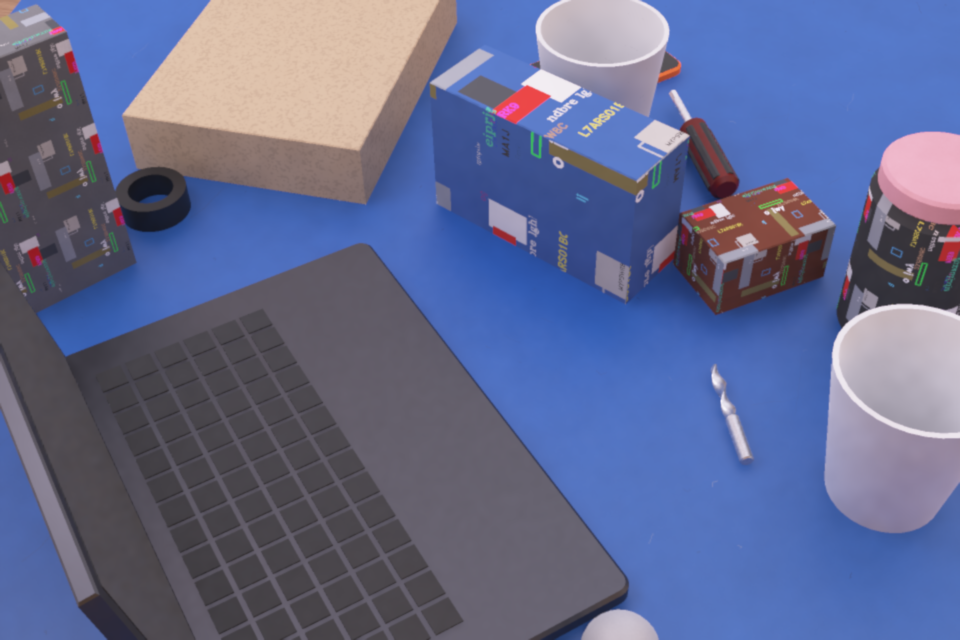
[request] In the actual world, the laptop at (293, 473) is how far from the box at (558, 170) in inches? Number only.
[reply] 9.8
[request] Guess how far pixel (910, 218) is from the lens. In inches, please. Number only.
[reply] 26.8
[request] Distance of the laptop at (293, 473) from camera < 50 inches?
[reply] yes
